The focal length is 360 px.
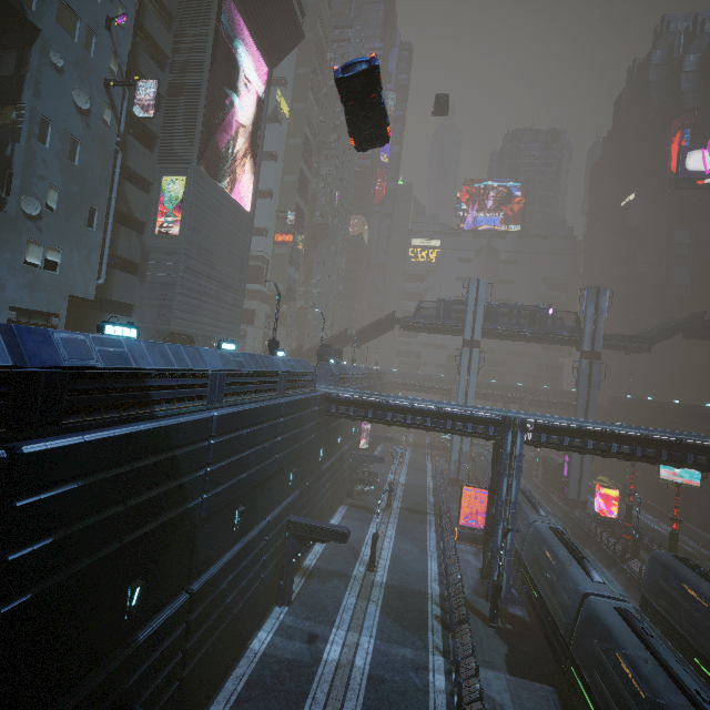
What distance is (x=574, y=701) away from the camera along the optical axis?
16.1m

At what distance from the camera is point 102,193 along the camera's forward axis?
68.0ft

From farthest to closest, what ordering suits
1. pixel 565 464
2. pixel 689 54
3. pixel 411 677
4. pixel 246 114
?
1. pixel 689 54
2. pixel 565 464
3. pixel 246 114
4. pixel 411 677

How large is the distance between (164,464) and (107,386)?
9.29ft

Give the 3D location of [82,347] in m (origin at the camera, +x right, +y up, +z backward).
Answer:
(-6.19, 0.16, -8.06)

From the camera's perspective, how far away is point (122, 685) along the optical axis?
938 cm

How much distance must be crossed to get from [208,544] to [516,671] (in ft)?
54.4

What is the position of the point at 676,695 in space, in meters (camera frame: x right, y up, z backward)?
(11.54, -12.22, -12.76)

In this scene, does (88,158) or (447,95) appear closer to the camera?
(88,158)

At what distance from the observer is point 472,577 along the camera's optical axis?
1001 inches

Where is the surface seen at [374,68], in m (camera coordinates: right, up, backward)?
(0.69, 10.17, -12.59)

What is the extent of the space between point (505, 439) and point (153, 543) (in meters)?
20.2

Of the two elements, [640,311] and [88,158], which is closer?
[88,158]

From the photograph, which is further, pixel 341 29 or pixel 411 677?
pixel 341 29

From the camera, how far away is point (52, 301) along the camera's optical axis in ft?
61.2

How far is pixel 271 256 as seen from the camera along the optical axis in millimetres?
57688

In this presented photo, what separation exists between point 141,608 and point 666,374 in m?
91.9

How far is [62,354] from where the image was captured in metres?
7.51

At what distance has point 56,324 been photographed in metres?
19.0

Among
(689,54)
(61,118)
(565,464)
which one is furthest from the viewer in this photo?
(689,54)

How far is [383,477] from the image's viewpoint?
1829 inches

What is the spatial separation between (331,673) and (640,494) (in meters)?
56.2

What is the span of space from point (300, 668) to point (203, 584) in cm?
789
